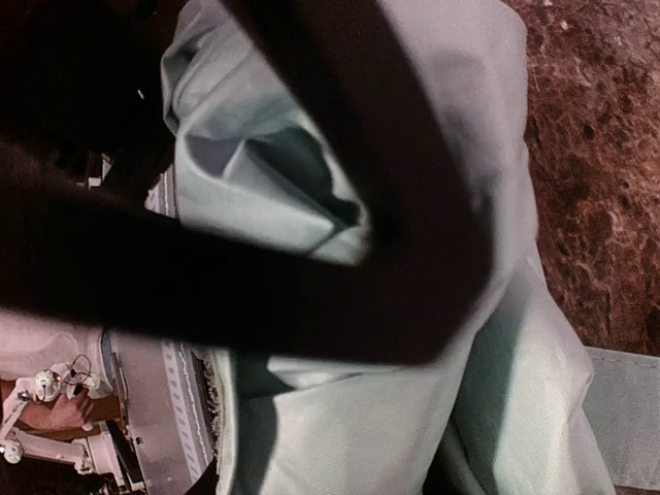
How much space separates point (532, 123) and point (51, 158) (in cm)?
12.5

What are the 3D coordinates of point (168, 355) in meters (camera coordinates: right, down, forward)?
(-0.120, 0.085, 0.254)

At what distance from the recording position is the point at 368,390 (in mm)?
46

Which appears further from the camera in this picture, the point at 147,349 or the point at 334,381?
the point at 147,349

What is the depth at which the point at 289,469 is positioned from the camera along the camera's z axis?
0.05m

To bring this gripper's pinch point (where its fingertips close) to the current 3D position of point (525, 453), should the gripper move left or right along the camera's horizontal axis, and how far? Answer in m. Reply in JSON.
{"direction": "right", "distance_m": 0.034}

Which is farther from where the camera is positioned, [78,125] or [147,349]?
[147,349]

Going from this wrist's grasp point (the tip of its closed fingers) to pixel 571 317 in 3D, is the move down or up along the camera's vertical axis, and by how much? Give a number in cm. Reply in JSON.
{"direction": "up", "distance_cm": 3.8}

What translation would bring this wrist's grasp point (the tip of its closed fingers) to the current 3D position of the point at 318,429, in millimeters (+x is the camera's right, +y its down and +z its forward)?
(-1, -26, -48)

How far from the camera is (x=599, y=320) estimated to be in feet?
0.18

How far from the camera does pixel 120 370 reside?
486 mm

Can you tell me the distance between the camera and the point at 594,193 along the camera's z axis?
0.06 m

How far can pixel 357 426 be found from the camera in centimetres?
4.6

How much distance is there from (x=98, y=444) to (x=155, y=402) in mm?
645

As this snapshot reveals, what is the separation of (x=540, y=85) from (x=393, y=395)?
0.07 m

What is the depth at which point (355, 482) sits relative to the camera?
4.6 cm

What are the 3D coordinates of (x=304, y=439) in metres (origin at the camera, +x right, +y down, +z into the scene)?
(-0.002, 0.028, 0.046)

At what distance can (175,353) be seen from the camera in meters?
0.24

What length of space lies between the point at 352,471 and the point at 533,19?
0.10m

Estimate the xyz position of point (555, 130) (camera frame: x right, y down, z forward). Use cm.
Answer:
(5.0, -2.5, 6.1)

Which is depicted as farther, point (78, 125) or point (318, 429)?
point (78, 125)

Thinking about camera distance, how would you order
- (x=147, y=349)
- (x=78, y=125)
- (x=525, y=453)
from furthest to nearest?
(x=147, y=349) → (x=78, y=125) → (x=525, y=453)

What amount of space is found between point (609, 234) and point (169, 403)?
1.035 feet

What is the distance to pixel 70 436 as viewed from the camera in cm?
66.4

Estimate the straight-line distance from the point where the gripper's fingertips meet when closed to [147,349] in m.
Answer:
0.28

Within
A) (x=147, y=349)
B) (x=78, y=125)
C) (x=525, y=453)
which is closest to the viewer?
(x=525, y=453)
